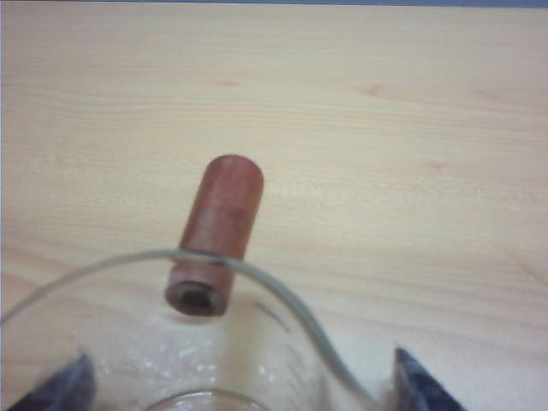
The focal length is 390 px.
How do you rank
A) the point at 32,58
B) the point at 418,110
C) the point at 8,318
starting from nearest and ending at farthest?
the point at 8,318 → the point at 418,110 → the point at 32,58

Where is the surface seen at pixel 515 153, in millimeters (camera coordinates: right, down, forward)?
(114, -24, 189)

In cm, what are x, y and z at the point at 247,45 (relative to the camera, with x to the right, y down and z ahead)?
(-2.5, -12.6, 31.1)

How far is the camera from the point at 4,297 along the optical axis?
133mm

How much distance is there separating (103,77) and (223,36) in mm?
109

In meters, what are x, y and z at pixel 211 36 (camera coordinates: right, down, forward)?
(-0.057, -0.141, 0.329)

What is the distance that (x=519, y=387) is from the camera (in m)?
0.106

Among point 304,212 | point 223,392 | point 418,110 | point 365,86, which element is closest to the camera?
point 223,392

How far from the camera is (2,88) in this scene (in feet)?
0.856

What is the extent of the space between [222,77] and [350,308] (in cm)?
19.4

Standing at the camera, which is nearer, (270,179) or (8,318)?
(8,318)

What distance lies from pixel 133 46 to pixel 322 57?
0.503 feet

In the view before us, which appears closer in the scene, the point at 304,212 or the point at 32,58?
the point at 304,212

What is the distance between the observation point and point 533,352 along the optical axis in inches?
4.48

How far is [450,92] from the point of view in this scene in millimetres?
239

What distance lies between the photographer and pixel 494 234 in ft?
0.490

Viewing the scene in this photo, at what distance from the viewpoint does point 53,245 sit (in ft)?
0.495

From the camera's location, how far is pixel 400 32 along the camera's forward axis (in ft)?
1.058

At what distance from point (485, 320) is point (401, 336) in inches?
1.10

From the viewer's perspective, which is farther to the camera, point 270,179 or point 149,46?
point 149,46

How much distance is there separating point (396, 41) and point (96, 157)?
241mm

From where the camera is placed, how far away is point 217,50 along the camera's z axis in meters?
0.304

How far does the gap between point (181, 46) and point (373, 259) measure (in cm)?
25.2
